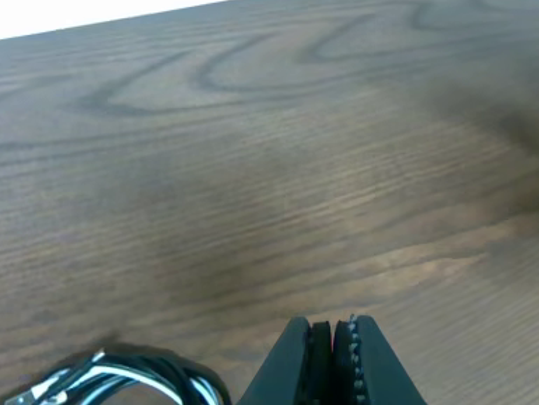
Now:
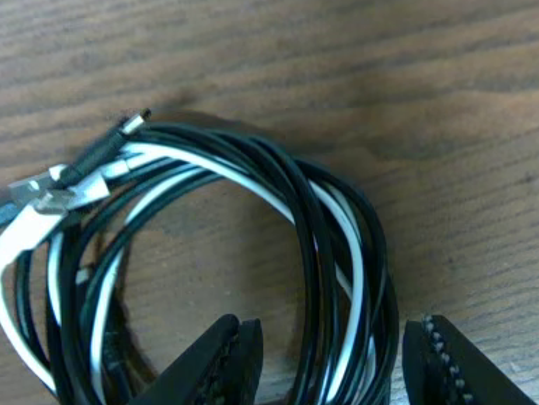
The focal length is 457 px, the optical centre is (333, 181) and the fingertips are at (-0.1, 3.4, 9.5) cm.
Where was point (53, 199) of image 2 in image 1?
out of view
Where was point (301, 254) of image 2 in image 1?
out of view
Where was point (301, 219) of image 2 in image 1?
[186, 402]
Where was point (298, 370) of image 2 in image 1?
out of view
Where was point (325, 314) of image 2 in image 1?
out of view
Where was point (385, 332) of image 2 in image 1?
out of view
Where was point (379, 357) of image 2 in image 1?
out of view
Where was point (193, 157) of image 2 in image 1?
[122, 371]
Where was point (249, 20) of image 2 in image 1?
[154, 286]
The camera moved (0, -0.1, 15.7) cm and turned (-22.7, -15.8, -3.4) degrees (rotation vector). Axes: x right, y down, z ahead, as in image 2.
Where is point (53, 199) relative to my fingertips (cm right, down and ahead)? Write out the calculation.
Same point in image 1: out of view, so can't triangulate
Depth ≈ 13.8 cm
Right of the camera = (x - centre x) * depth / focal length = (53 - 333) * 13.8 / 457 = -8.5 cm
Down from the camera = (y - centre y) * depth / focal length = (199 - 181) * 13.8 / 457 = 0.5 cm
From the fingertips = (right, down, depth) - fingertips = (-8.5, 0.5, 13.8) - (-0.1, 3.4, 9.5) = (-8.4, -2.9, 4.3) cm
Would the fingertips close on that exact spot? no
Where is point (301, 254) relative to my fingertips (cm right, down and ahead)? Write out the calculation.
Same point in image 1: out of view, so can't triangulate
Depth ≈ 14.5 cm
Right of the camera = (x - centre x) * depth / focal length = (301 - 333) * 14.5 / 457 = -1.0 cm
Down from the camera = (y - centre y) * depth / focal length = (254 - 181) * 14.5 / 457 = 2.3 cm
From the fingertips = (right, down, depth) - fingertips = (-1.0, 2.3, 14.5) - (-0.1, 3.4, 9.5) = (-0.9, -1.1, 5.0) cm
Would the fingertips close on that exact spot? no
